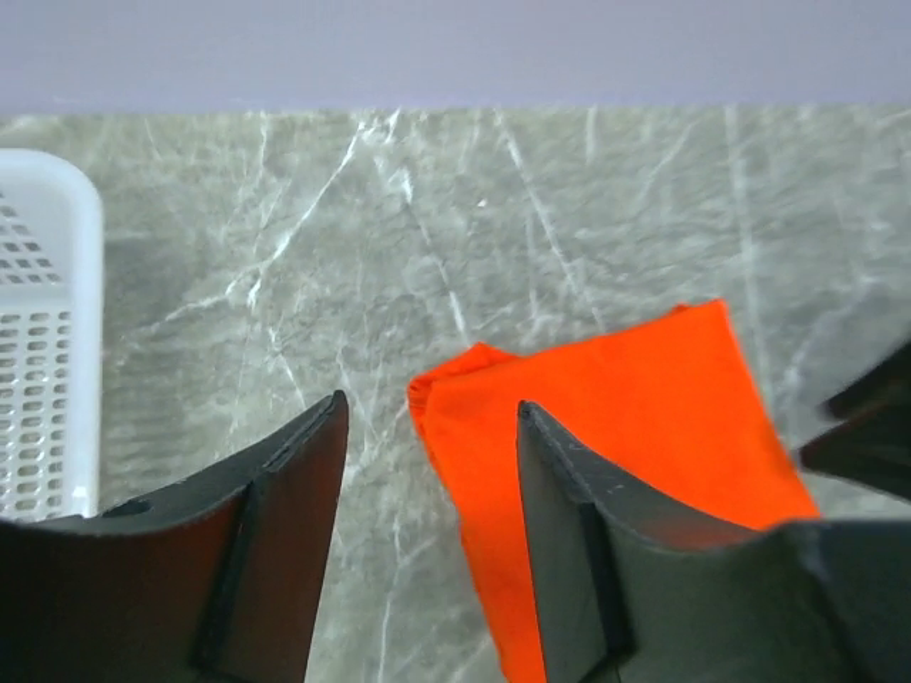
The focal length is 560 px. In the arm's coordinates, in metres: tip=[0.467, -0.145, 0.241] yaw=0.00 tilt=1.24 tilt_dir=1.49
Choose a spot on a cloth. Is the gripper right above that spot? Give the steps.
Cloth: at (659, 394)
Spot straight below the gripper: (370, 491)
Offset right in the image: about 0.202 m
Offset up in the image: about 0.072 m
Image right, in the arm's axes = (cos(yaw), sin(yaw)) = (cos(0.00), sin(0.00)) = (1.000, 0.000)
Image up, in the arm's axes = (-sin(yaw), cos(yaw)) = (0.000, 1.000)
Move = offset right * image right + offset up * image up = 0.202 * (1.000, 0.000) + 0.072 * (0.000, 1.000) = (0.202, 0.072) m
New position = tip + move = (0.467, -0.145) + (0.202, 0.072) = (0.669, -0.073) m
Length of the move = sqrt(0.202^2 + 0.072^2) = 0.214 m
Lined up (within 0.02 m)? 0.214 >= 0.02, so no
